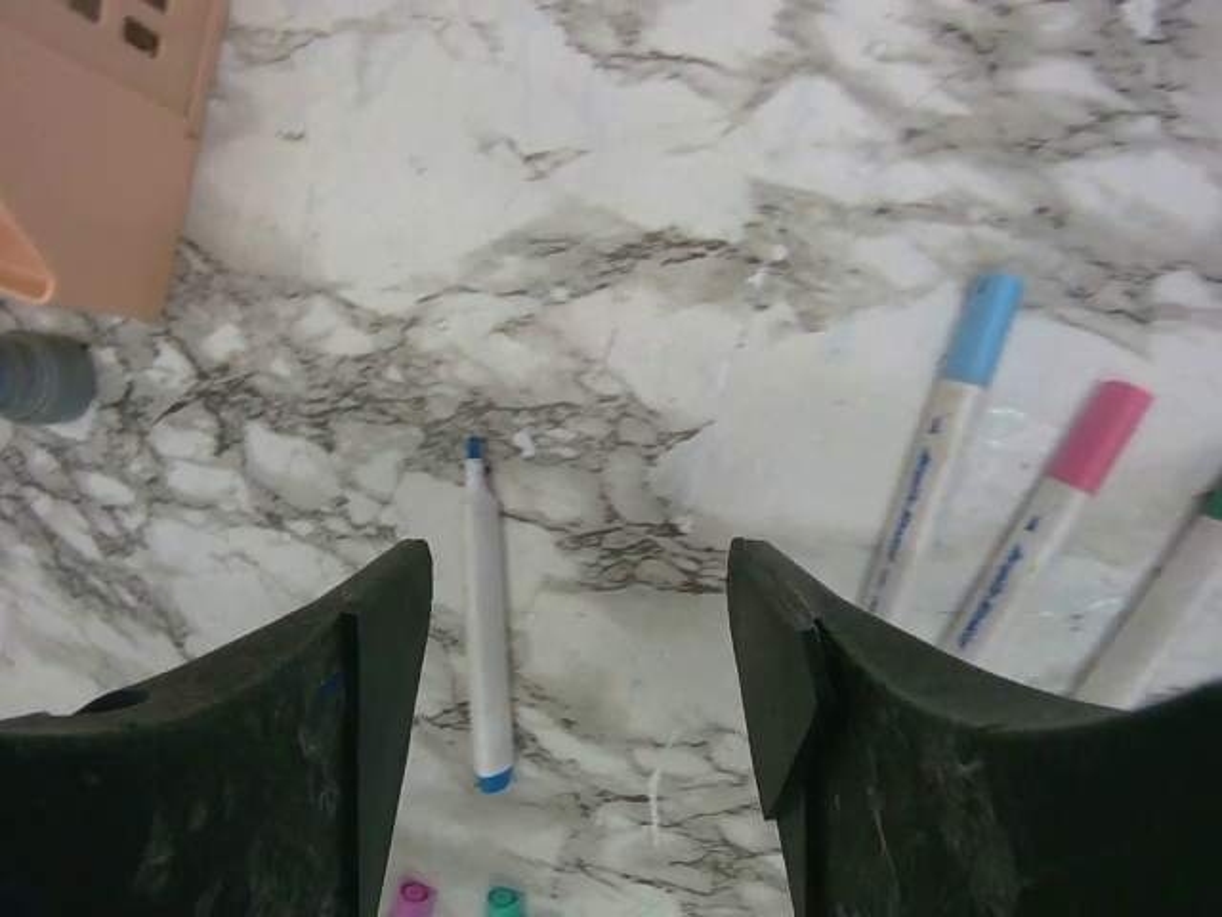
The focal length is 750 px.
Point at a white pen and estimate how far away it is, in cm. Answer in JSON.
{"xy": [995, 295], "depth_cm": 20.0}
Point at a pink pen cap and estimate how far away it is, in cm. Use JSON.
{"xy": [1096, 440], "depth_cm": 19.8}
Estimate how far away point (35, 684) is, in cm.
28.1
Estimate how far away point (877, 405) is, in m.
0.215
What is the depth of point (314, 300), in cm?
24.7
